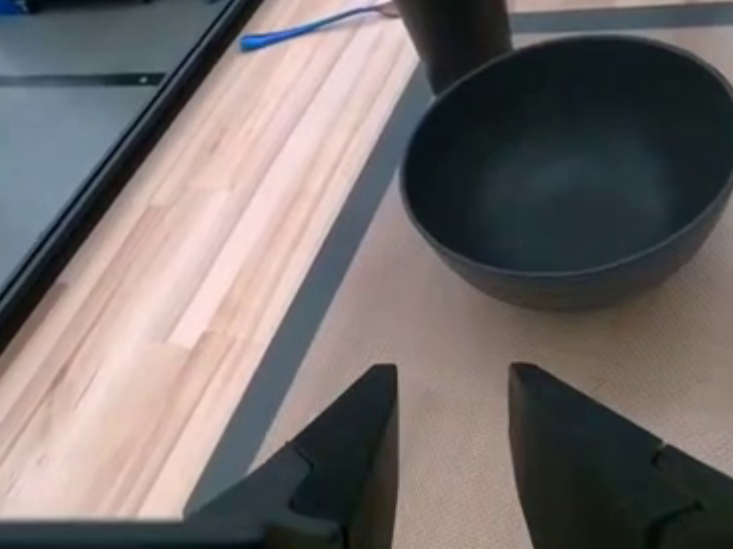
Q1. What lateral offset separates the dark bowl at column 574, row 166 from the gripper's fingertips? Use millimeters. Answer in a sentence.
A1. I need to move sideways to line up with the dark bowl, and the move is 84 millimetres right.

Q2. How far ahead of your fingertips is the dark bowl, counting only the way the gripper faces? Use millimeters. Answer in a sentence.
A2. The gripper's remaining advance to be level with the dark bowl is 255 millimetres.

